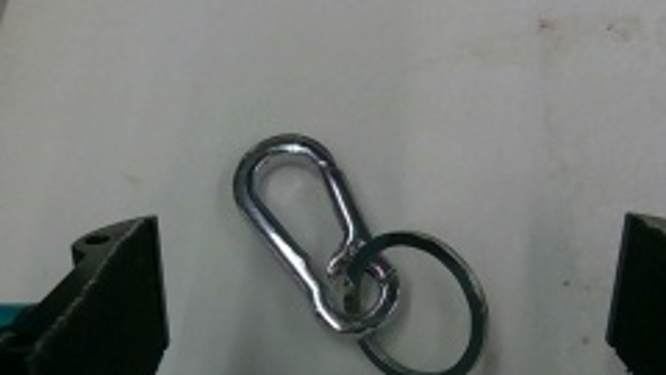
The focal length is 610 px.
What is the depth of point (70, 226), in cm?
13.6
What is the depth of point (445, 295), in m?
0.123
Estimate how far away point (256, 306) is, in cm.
12.6
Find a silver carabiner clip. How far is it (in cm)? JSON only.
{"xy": [281, 151], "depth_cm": 13.5}
